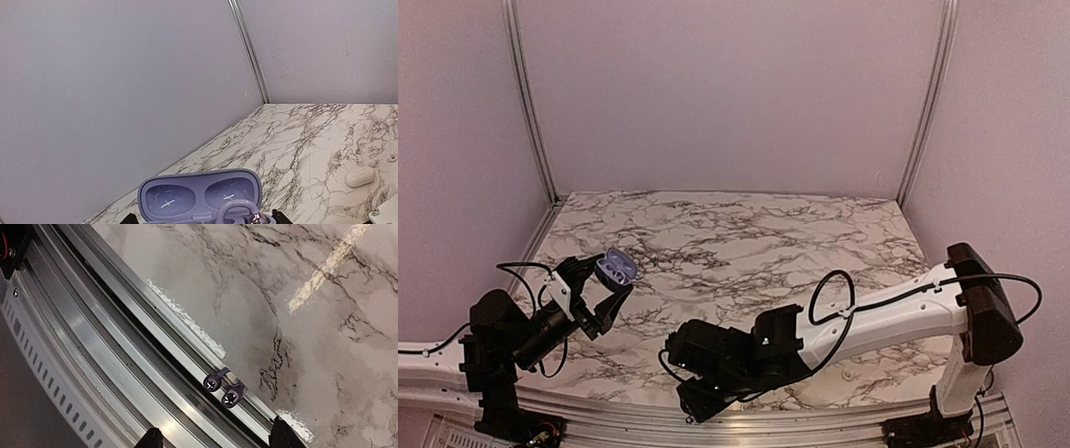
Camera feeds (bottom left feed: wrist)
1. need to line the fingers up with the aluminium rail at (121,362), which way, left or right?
left
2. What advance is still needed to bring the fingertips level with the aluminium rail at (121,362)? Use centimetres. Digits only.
7.2
